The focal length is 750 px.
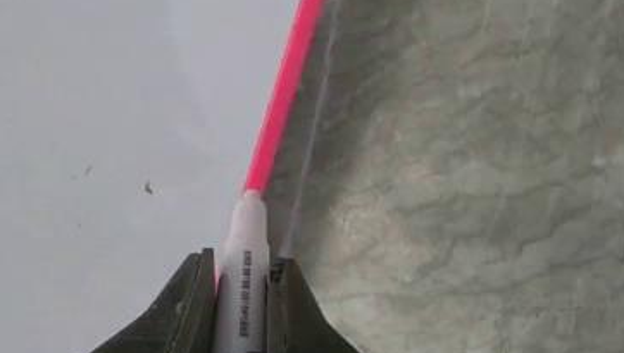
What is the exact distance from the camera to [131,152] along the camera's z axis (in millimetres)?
216

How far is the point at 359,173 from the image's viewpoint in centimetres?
24.1

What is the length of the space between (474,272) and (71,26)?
0.139 m

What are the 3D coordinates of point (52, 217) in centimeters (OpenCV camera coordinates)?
(-7.7, 1.2, 21.8)

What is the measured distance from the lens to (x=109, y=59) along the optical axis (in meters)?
0.212

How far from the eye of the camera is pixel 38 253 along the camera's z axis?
8.66 inches

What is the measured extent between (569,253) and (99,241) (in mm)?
138

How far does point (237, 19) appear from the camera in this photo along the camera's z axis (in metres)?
0.215

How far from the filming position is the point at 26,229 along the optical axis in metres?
0.218

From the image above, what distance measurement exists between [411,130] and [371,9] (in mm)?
41

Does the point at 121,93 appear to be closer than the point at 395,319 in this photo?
Yes

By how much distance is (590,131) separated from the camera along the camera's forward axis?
21.8 centimetres

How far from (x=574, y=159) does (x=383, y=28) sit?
0.232ft

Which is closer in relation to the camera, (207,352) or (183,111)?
(207,352)

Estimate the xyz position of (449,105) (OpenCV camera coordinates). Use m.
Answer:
(0.042, -0.022, 0.232)

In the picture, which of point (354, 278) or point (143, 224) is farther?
point (354, 278)

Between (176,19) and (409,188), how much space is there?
0.087m

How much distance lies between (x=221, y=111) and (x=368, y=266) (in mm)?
68

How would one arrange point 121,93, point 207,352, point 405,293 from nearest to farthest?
1. point 207,352
2. point 121,93
3. point 405,293

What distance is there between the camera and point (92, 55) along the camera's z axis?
0.693 feet

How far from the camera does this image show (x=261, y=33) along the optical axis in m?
0.218

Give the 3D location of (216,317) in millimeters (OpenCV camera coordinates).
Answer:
(-15, 23, 119)

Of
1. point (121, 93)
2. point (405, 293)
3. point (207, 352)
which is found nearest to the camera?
point (207, 352)
